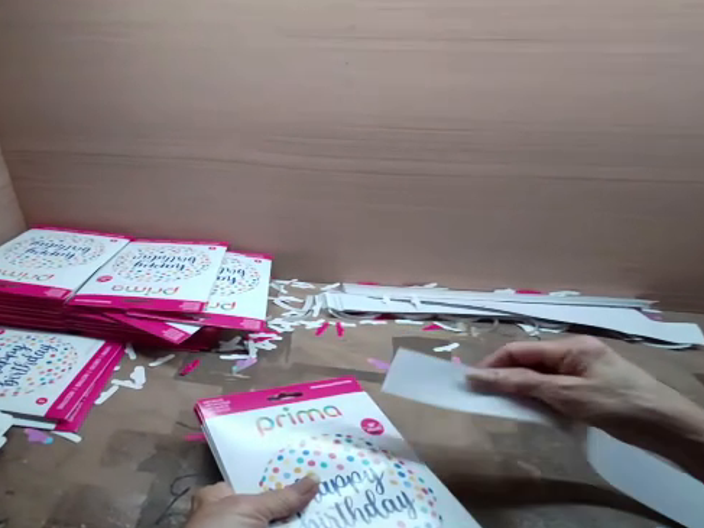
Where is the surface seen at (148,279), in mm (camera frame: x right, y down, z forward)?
(-218, 18, 461)

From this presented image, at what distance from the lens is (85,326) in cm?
41.8

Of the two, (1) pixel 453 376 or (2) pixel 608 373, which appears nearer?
(2) pixel 608 373

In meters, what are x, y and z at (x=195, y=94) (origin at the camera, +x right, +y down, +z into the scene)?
(-0.162, -0.229, 0.479)

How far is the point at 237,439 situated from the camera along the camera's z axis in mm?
287

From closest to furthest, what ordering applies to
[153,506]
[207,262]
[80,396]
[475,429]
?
1. [153,506]
2. [80,396]
3. [475,429]
4. [207,262]

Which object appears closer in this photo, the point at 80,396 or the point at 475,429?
the point at 80,396

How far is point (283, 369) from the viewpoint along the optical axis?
44.1cm

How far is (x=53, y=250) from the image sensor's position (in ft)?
1.550

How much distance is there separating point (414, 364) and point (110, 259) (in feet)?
1.223

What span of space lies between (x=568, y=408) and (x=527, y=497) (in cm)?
13.5

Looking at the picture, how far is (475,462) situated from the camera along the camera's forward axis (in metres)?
0.375

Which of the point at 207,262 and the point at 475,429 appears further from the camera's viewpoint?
the point at 207,262

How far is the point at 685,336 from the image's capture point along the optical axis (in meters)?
0.625

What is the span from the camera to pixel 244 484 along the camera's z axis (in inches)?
10.15

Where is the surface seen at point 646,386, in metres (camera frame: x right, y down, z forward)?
(0.152, 0.091, 0.287)

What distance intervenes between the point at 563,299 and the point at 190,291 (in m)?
0.481

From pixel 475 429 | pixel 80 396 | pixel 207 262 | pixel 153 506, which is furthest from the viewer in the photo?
pixel 207 262

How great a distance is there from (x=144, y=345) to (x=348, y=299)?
0.256 meters

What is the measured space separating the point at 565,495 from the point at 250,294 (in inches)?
13.79

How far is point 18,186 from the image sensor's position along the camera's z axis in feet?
1.743

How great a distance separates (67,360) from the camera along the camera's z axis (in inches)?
14.70

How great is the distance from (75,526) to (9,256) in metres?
0.381
